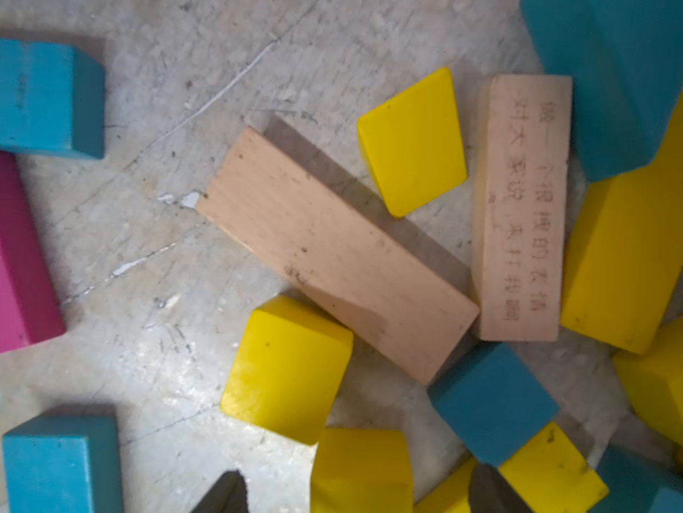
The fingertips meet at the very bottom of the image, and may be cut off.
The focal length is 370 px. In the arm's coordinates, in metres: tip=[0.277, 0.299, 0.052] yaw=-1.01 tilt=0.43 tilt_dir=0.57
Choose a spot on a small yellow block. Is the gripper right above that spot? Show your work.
Small yellow block: at (359, 502)
Spot straight below the gripper: (356, 470)
Offset right in the picture ≈ 0.002 m
Offset up in the picture ≈ -0.007 m
Picture right, in the arm's axes = (cos(yaw), sin(yaw)) = (cos(-1.01), sin(-1.01)) = (0.532, -0.847)
Picture up, in the arm's axes = (-sin(yaw), cos(yaw)) = (0.847, 0.532)
Move = offset right × picture right + offset up × picture up = 0.002 × (0.532, -0.847) + (-0.007) × (0.847, 0.532) = (-0.005, -0.005) m
New position = tip + move = (0.277, 0.299) + (-0.005, -0.005) = (0.272, 0.294) m
Length of the move = √((-0.005)² + (-0.005)²) = 0.007 m
Lined up (within 0.02 m)? 0.007 < 0.02, so yes
